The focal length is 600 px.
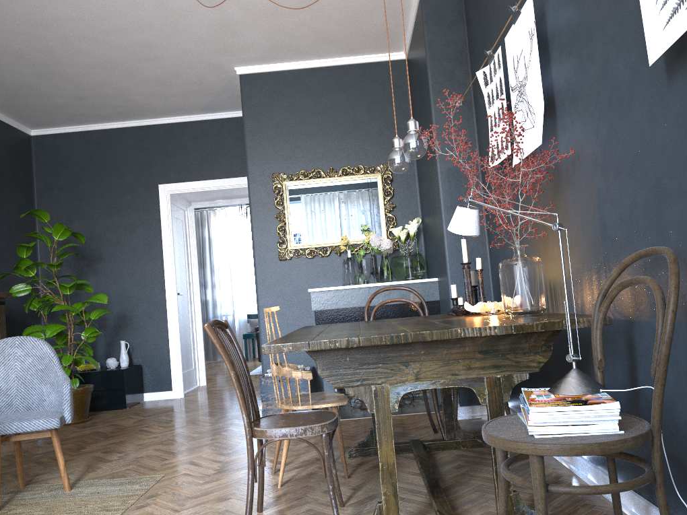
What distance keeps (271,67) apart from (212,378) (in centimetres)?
430

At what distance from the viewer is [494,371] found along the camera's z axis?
2.05 meters

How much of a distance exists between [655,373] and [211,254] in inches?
393

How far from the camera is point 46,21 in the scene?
4.24m

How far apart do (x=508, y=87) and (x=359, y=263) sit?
6.89 ft

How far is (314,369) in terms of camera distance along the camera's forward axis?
202 inches

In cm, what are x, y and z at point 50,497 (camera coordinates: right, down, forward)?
(-146, 119, 295)

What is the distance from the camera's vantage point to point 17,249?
5.28m

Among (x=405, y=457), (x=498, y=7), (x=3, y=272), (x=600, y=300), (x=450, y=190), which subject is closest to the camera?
(x=600, y=300)

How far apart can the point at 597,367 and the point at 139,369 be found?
5309mm

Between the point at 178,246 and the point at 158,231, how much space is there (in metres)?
0.51

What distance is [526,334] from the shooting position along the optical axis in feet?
6.76

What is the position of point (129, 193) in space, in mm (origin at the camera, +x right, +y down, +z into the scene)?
(-2304, -688, 6445)

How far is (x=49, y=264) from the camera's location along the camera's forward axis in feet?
17.1

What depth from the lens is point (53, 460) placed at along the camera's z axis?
3777 mm

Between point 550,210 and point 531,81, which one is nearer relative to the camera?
point 531,81

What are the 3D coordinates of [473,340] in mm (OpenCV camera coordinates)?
(449, 287, 2063)

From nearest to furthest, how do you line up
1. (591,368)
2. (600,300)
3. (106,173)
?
1. (600,300)
2. (591,368)
3. (106,173)

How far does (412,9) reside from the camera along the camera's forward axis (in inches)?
177

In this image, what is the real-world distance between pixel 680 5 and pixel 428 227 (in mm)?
3403

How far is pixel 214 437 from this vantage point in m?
4.06

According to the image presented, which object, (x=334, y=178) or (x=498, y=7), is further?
(x=334, y=178)

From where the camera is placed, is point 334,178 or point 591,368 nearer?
point 591,368
